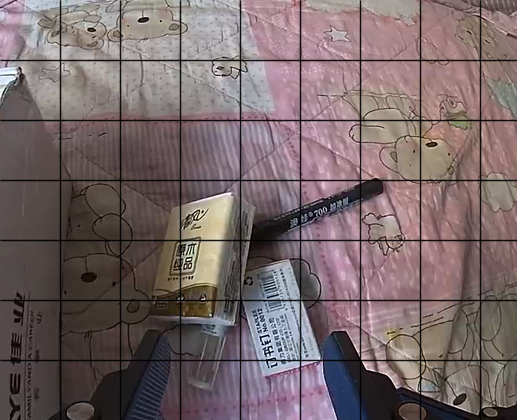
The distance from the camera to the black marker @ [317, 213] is 0.270 metres.
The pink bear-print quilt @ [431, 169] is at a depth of 0.316 metres.
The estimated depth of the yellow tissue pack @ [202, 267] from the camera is 0.205 metres.
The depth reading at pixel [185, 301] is 0.202 metres.
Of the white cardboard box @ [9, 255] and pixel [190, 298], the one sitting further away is pixel [190, 298].
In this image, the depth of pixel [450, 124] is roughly 0.354 metres.
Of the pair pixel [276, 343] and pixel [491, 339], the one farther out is pixel [491, 339].
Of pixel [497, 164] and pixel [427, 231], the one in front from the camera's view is pixel [427, 231].
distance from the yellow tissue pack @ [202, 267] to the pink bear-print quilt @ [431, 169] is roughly 0.228 metres
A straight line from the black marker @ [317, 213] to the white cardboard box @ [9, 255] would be 0.201 metres long.
